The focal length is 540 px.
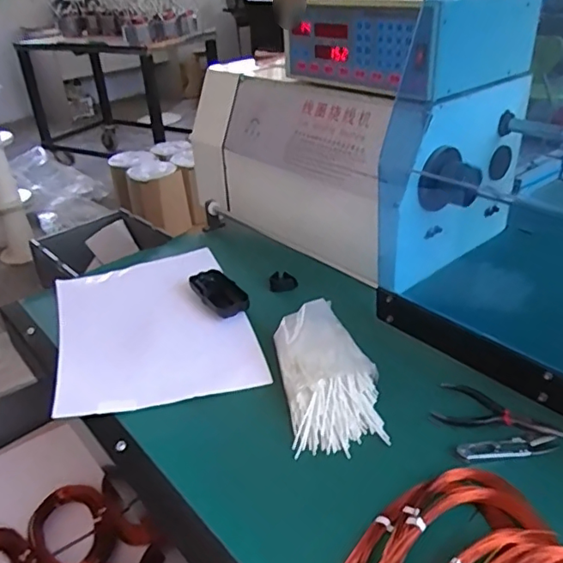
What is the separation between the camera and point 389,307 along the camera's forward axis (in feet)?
2.287

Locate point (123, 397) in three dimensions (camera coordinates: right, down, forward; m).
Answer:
(-0.188, 0.138, 0.636)

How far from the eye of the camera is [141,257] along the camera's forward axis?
0.966m

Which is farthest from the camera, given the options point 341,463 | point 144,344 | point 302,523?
point 144,344

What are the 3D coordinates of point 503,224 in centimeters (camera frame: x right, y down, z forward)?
(38.3, -9.8, 92.6)

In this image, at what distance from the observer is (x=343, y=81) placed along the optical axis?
80.7 centimetres

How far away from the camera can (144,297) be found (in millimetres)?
816

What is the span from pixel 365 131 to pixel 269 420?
432 millimetres

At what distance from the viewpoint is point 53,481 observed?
41.19 inches

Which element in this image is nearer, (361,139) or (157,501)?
(361,139)

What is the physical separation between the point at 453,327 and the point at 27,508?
83.8 cm

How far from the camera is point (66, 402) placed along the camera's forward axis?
63.0cm

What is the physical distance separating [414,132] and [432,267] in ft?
0.746

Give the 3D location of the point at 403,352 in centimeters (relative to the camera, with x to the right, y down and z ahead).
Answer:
(15.2, 8.8, 66.5)

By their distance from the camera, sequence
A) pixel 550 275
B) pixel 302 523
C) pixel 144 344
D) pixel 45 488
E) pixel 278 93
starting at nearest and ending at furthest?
pixel 302 523 < pixel 144 344 < pixel 550 275 < pixel 278 93 < pixel 45 488

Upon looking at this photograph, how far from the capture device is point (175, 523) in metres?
0.878

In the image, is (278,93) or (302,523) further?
(278,93)

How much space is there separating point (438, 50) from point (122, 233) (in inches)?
85.63

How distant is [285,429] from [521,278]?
444 millimetres

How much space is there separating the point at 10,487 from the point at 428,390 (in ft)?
2.759

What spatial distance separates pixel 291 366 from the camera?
0.626m

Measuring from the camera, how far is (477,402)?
58.8 cm
